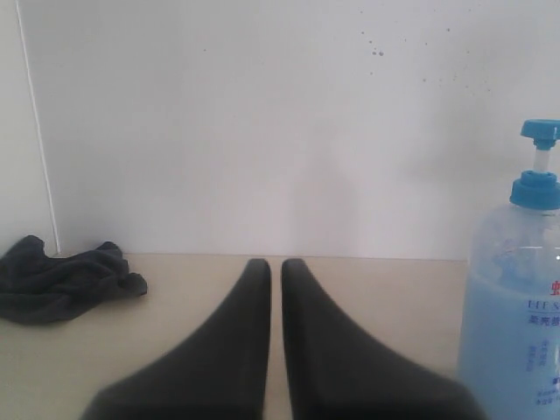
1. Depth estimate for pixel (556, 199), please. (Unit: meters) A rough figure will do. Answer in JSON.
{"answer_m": 0.34}
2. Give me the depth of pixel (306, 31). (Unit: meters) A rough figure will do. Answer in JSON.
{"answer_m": 0.60}
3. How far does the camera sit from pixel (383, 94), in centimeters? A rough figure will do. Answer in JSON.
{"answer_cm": 62}
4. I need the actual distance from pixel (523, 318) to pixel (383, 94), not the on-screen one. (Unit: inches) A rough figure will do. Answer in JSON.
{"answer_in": 15}
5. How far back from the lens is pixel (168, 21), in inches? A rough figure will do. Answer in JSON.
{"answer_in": 24}
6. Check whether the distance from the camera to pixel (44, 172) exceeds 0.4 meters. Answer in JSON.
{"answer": true}
